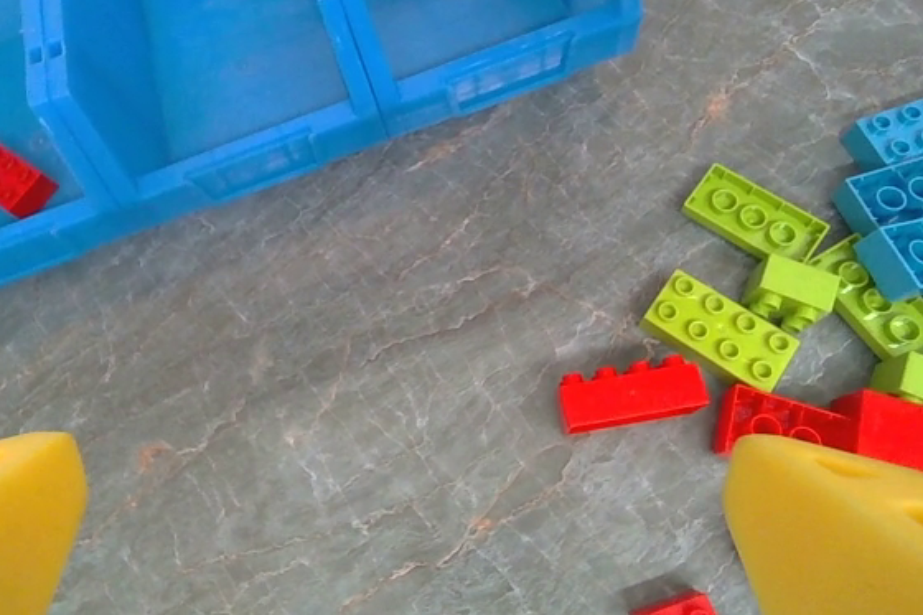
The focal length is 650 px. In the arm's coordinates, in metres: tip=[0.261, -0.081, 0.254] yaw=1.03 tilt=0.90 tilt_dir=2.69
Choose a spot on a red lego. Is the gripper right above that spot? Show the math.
Red lego: pixel (612, 399)
Going straight down, the gripper lands at: (472, 512)
Gap right in the picture ≈ 0.068 m
Gap up in the picture ≈ 0.046 m
Picture right, in the arm's axes = (cos(yaw), sin(yaw)) = (cos(1.03), sin(1.03)) = (0.515, 0.857)
Picture up, in the arm's axes = (-sin(yaw), cos(yaw)) = (-0.857, 0.515)
Move = gap right × picture right + gap up × picture up = 0.068 × (0.515, 0.857) + 0.046 × (-0.857, 0.515) = (-0.004, 0.082) m
New position = tip + move = (0.261, -0.081) + (-0.004, 0.082) = (0.257, 0.001) m
Distance to move = √((-0.004)² + 0.082²) = 0.082 m
Lined up (within 0.02 m)? 0.082 ≥ 0.02, so no
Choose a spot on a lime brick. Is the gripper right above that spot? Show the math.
Lime brick: pixel (689, 317)
Going straight down, the gripper lands at: (472, 512)
Gap right in the picture ≈ 0.112 m
Gap up in the picture ≈ 0.086 m
Picture right, in the arm's axes = (cos(yaw), sin(yaw)) = (cos(1.03), sin(1.03)) = (0.515, 0.857)
Picture up, in the arm's axes = (-sin(yaw), cos(yaw)) = (-0.857, 0.515)
Move = gap right × picture right + gap up × picture up = 0.112 × (0.515, 0.857) + 0.086 × (-0.857, 0.515) = (-0.016, 0.140) m
New position = tip + move = (0.261, -0.081) + (-0.016, 0.140) = (0.245, 0.059) m
Distance to move = √((-0.016)² + 0.140²) = 0.141 m
Lined up (within 0.02 m)? 0.141 ≥ 0.02, so no
